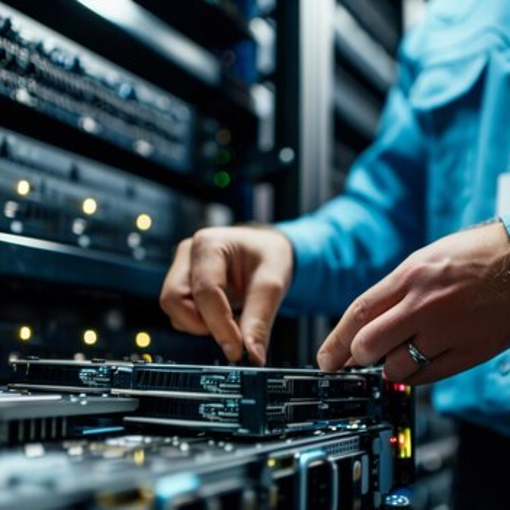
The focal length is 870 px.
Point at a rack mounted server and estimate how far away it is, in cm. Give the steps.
Position in the image: (223, 394)
Edges: (13, 379), (409, 409)
Apparent span = √((409 - 13)² + (409 - 379)²) = 397 px
True span ≈ 29.2 cm
Depth = focal length × true span / apparent span = 870 × 29.2 / 397 = 64.0 cm
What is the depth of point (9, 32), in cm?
86.4
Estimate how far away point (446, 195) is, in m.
1.043
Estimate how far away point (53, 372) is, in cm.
69.0
